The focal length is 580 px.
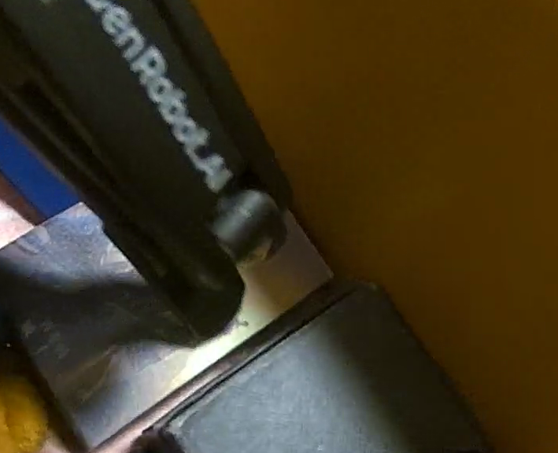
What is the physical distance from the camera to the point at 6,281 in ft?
0.455

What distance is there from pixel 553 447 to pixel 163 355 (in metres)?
0.106

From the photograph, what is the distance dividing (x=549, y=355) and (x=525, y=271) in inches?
0.87

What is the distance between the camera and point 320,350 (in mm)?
145

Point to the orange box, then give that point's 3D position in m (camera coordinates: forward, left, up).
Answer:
(516, 185), at (0.113, -0.048, 0.009)

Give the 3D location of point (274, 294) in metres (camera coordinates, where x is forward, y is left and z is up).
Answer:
(0.172, 0.001, -0.020)

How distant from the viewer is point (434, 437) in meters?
0.147

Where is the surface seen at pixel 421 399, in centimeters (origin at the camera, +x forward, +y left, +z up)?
(15.0, -3.8, -4.6)

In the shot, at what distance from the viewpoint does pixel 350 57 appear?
5.16 inches

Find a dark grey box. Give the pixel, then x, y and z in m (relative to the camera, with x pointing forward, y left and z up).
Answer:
[310, 446], at (0.133, -0.007, -0.052)

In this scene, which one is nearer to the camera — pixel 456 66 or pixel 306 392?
pixel 456 66

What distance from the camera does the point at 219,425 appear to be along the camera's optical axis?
0.127 metres

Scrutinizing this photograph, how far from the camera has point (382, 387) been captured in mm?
147

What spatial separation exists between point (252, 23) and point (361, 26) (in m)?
0.038

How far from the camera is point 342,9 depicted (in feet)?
0.412

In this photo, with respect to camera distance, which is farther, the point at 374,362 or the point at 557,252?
the point at 374,362

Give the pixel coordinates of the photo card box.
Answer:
[99, 329]

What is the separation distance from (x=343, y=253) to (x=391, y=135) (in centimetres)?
4.7

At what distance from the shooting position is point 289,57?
0.484 ft
